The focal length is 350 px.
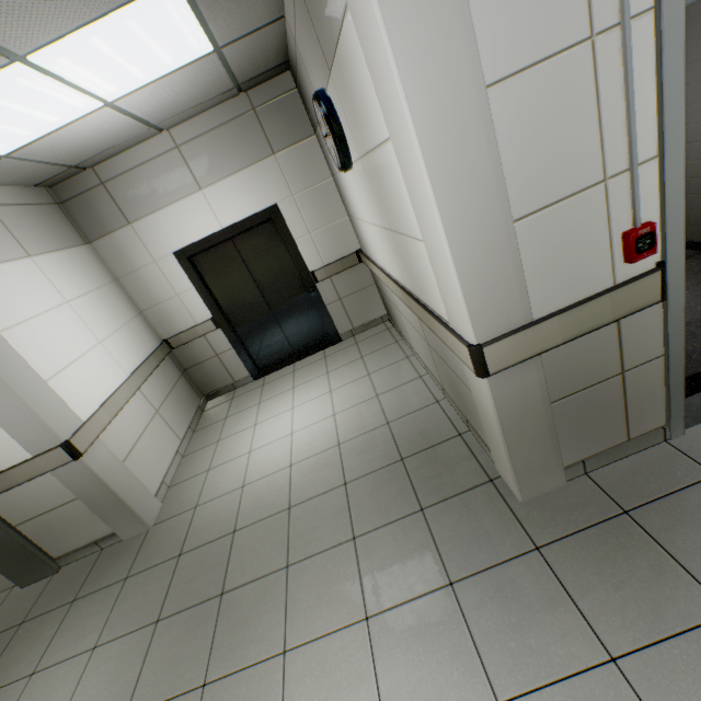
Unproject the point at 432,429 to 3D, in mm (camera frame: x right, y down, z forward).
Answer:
(689, 671, 2961)

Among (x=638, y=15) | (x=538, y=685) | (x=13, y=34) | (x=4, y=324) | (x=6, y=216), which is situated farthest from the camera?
(x=6, y=216)

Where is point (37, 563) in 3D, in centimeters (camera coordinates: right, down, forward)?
(-292, 199, 328)

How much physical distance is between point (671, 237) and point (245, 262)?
442cm

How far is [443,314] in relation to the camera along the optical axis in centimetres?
208

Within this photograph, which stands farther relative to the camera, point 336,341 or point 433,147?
point 336,341

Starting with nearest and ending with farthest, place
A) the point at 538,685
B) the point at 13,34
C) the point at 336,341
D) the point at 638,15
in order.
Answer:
the point at 638,15, the point at 538,685, the point at 13,34, the point at 336,341

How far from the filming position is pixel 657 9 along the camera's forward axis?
1.23m

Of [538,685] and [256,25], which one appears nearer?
[538,685]

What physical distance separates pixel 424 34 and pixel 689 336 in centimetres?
297

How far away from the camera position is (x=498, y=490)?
2.26m

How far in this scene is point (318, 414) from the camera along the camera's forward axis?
388cm

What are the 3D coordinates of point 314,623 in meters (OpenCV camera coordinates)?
(-0.20, 1.57, 2.01)

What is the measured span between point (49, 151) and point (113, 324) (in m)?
1.78

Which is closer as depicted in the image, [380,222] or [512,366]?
[512,366]

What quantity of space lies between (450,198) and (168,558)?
11.1 ft

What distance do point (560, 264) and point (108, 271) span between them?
5.03 meters

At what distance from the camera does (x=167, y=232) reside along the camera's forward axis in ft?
14.7

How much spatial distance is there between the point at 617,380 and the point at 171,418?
4536 mm

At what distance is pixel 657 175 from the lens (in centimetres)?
148

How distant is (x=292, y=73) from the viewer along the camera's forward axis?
12.6ft

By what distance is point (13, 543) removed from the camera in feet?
10.3

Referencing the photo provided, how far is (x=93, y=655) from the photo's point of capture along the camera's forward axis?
7.95 feet
